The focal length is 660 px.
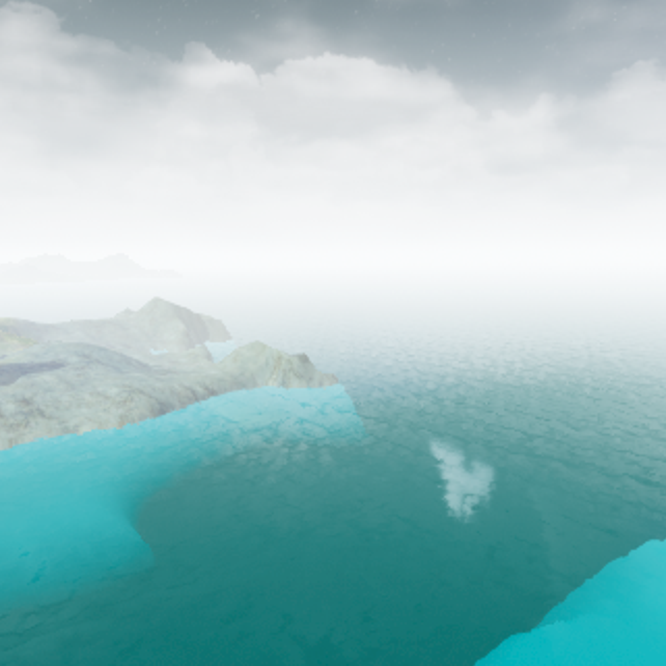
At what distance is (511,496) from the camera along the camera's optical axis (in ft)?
206

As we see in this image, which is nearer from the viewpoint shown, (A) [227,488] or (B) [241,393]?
(A) [227,488]

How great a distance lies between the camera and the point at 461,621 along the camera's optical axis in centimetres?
4236

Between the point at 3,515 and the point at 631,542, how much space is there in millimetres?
44870

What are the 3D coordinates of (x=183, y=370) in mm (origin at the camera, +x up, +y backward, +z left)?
(-3421, -65829, 14733)

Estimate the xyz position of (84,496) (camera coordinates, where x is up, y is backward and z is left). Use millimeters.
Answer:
(-8989, -38752, 14062)

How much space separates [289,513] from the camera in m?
56.5

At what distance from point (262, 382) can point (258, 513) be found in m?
12.3

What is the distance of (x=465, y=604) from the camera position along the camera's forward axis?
44215mm

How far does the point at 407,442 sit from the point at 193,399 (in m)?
34.0

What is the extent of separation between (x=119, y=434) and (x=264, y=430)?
16.2 meters

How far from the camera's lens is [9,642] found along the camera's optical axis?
106 feet

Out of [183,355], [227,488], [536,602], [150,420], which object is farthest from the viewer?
[183,355]

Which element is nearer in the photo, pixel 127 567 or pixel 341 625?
pixel 127 567

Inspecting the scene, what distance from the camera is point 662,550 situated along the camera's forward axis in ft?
96.9

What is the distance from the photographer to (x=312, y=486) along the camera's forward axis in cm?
5876

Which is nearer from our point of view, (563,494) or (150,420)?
(150,420)

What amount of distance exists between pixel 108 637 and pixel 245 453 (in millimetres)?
25034

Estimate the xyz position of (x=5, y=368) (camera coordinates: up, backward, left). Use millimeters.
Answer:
(-2689, -53746, 26489)

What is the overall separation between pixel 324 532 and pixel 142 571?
2003cm

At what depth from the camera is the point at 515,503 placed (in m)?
61.2

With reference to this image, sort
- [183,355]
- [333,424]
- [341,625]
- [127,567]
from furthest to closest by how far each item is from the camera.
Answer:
[183,355] > [333,424] > [341,625] > [127,567]

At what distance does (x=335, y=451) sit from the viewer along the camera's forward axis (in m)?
60.3
